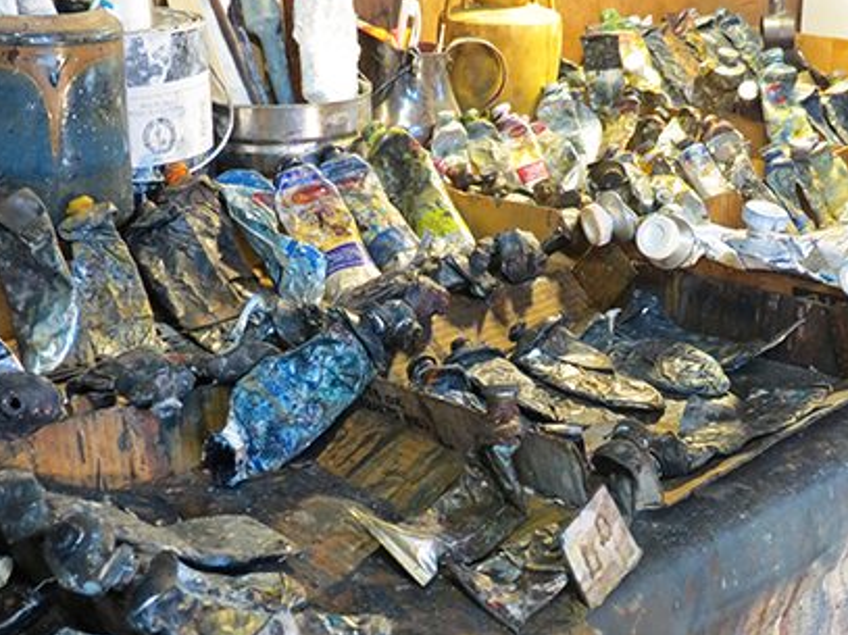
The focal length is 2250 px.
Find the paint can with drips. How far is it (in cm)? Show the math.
Pixel: (167, 94)
Edge pixels: (159, 178), (171, 11)
Size in pixels = sqrt((171 - 159)^2 + (178 - 11)^2) = 167 px
Physical size ≈ 14.7 cm
Depth = focal length * physical size / size in pixels = 2250 * 14.7 / 167 = 198.1 cm
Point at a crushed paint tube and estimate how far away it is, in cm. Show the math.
Pixel: (182, 536)
Edge pixels: (51, 511), (292, 552)
Size in pixels = sqrt((292 - 51)^2 + (552 - 511)^2) = 244 px
Physical size ≈ 17.9 cm
Depth = focal length * physical size / size in pixels = 2250 * 17.9 / 244 = 165.1 cm
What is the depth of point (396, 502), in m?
1.78
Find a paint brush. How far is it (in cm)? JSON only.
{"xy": [261, 3], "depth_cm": 217.1}
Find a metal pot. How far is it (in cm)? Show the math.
Pixel: (290, 130)
Edge pixels: (228, 144), (371, 109)
Size in pixels = sqrt((371 - 228)^2 + (144 - 109)^2) = 147 px
Physical size ≈ 14.1 cm
Depth = focal length * physical size / size in pixels = 2250 * 14.1 / 147 = 215.8 cm
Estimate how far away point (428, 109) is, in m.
2.36
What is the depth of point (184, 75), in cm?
198.5
